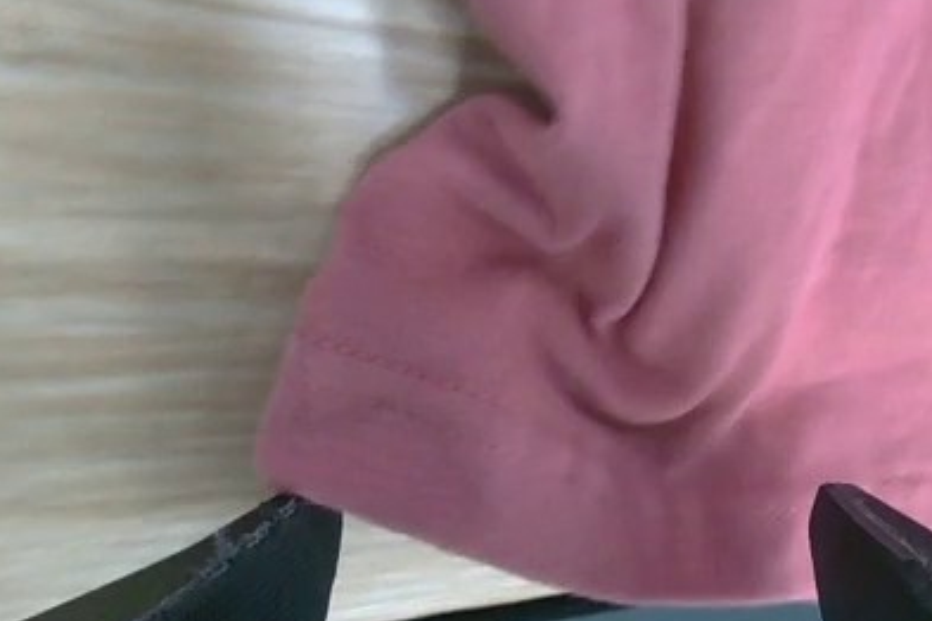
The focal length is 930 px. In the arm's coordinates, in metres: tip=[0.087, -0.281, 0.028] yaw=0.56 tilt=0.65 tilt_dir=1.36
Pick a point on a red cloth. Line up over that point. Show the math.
Red cloth: pixel (805, 219)
Spot straight below the gripper: (553, 484)
Error right in the picture ≈ 0.040 m
Error up in the picture ≈ 0.042 m
Picture right, in the arm's axes = (cos(yaw), sin(yaw)) = (cos(0.56), sin(0.56)) = (0.847, 0.531)
Picture up, in the arm's axes = (-sin(yaw), cos(yaw)) = (-0.531, 0.847)
Move = error right * picture right + error up * picture up = 0.040 * (0.847, 0.531) + 0.042 * (-0.531, 0.847) = (0.012, 0.057) m
New position = tip + move = (0.087, -0.281) + (0.012, 0.057) = (0.099, -0.224) m
Distance to move = sqrt(0.012^2 + 0.057^2) = 0.058 m
Lined up to begin with (within 0.02 m)? 0.058 >= 0.02, so no
